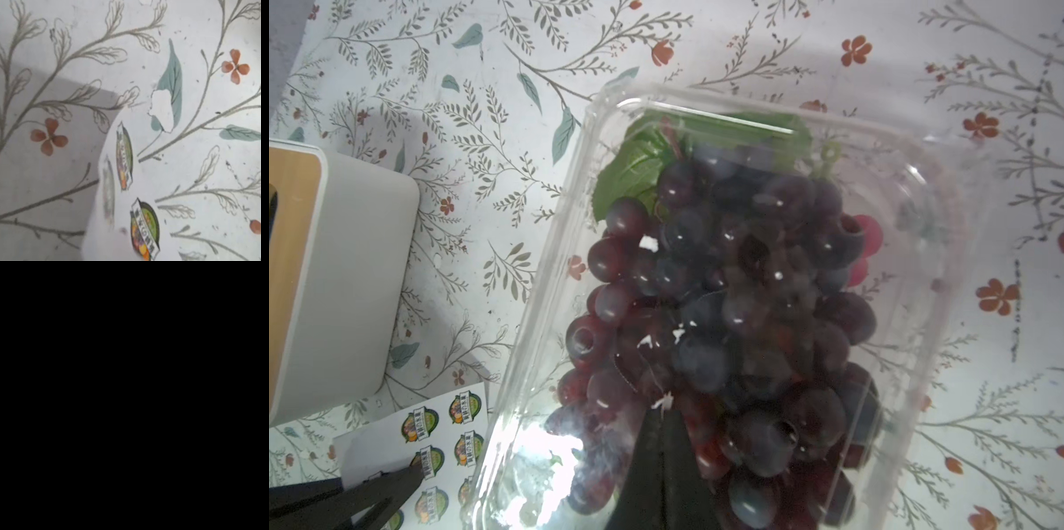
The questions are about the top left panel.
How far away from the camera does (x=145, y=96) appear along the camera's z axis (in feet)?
0.406

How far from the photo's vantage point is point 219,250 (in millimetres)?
137

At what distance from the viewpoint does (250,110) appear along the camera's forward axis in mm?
142

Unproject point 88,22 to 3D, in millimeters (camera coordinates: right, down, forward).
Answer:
(-16, -37, 115)

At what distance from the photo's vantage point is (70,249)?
4.48 inches

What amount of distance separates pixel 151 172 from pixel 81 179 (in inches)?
1.09

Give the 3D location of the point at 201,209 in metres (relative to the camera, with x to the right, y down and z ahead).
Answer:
(0.029, 0.031, 0.133)

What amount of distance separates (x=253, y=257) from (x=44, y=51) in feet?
0.397

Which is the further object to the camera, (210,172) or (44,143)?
(210,172)

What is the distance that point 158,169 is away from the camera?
4.95 inches

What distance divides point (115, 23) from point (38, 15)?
0.028 metres

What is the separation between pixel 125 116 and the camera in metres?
0.121

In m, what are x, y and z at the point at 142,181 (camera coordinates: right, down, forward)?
(0.004, 0.019, 0.123)

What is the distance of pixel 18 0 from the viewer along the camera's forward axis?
0.350 ft

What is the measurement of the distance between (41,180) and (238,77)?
91 millimetres

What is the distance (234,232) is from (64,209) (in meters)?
0.076

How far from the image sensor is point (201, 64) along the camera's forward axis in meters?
0.132

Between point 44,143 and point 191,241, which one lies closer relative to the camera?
point 44,143

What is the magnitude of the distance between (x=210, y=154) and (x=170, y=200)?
26 millimetres

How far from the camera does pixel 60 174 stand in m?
0.112
